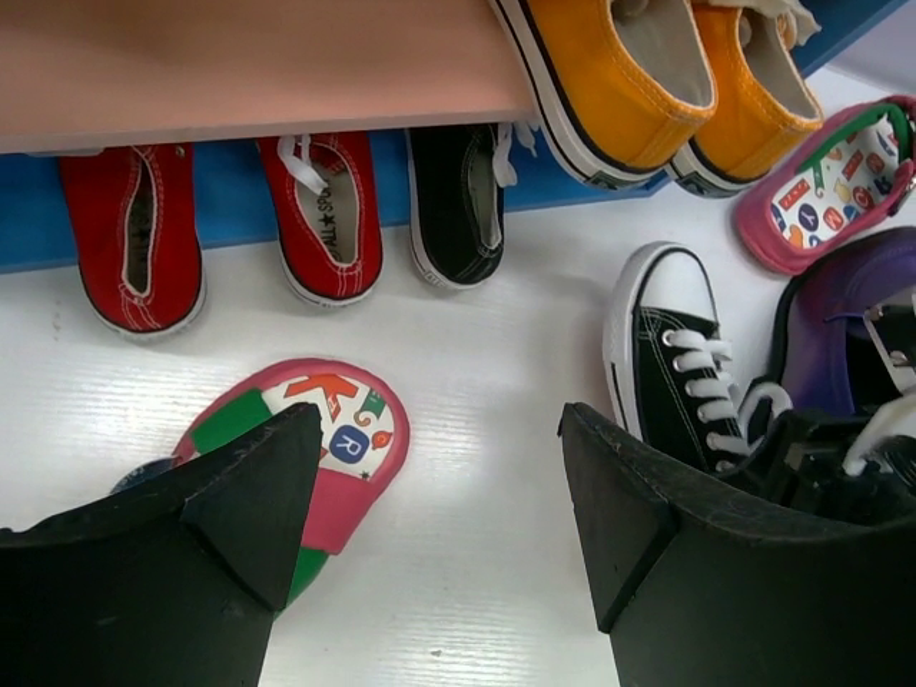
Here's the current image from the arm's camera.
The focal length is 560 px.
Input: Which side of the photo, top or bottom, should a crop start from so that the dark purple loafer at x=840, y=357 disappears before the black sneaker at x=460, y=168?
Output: bottom
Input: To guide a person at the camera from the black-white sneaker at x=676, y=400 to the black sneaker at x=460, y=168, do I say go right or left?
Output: left
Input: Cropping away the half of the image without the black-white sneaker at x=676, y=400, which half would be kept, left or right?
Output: right
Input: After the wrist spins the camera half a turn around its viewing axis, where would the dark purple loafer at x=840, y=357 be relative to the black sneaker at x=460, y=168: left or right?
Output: left
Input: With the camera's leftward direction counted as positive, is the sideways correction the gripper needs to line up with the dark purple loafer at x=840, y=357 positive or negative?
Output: negative
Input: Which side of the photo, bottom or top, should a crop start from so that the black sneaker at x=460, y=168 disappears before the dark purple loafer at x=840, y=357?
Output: top
